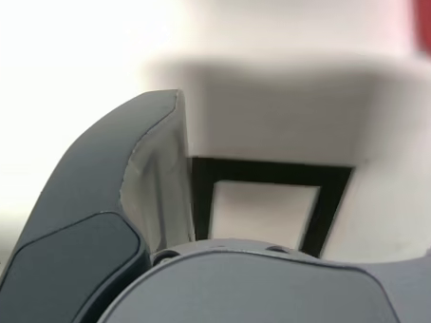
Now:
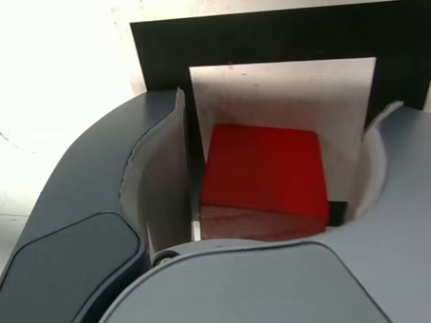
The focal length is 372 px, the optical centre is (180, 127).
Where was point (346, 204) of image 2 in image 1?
hidden
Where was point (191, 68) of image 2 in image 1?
[214, 184]
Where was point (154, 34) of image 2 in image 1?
[198, 165]
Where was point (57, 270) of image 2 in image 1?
on the gripper
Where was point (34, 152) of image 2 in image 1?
hidden
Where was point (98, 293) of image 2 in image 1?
on the gripper
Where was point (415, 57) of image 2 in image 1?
[331, 192]
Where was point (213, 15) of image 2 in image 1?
[234, 161]
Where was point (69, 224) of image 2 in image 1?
on the gripper
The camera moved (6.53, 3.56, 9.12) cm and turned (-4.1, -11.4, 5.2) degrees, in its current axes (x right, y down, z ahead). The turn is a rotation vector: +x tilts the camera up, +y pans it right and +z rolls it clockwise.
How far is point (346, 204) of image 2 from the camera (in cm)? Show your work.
In image 1: hidden, so can't triangulate
Depth ≈ 16.1 cm
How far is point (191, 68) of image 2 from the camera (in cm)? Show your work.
In image 1: (214, 184)
Lens distortion: small
With the camera's turn undone = (214, 184) rotated by (4.1, 11.4, -5.2) degrees = (294, 152)
Shift in x = 294 - 191 = 103 px
Pixels from centre = 294 - 180 = 114 px
Depth = (focal length * move right - pixels from centre * move ahead) / shift = (372 * 6.53 - 114 * 9.12) / 103 = (2429.16 - 1039.68) / 103 = 1389.48 / 103 = 13.5 cm
